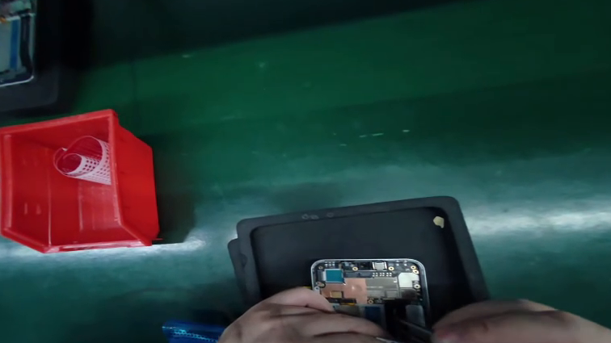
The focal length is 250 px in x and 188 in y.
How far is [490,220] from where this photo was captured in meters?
0.239

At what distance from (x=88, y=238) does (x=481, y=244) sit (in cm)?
35.7

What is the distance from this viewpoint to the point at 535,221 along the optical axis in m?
0.242

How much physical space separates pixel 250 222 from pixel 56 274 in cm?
22.8

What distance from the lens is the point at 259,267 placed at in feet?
0.601

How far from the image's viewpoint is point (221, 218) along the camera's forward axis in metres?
0.225

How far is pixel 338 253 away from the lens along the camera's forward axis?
0.622 feet

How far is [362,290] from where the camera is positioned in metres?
0.176

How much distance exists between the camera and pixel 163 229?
0.712 ft

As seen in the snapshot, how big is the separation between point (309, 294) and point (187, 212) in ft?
0.487

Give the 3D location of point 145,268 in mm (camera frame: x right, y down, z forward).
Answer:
(-152, 121, 200)

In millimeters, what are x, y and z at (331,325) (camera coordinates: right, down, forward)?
(17, 116, 131)

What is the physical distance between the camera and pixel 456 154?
25.8cm

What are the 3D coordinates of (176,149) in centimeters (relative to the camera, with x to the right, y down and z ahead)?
(-13.2, -3.2, 25.4)

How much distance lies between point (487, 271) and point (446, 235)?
67 mm

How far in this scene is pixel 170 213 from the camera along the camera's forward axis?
224mm

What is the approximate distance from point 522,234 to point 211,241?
25.6 cm

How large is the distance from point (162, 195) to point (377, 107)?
232 millimetres

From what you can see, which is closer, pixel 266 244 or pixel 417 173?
pixel 266 244
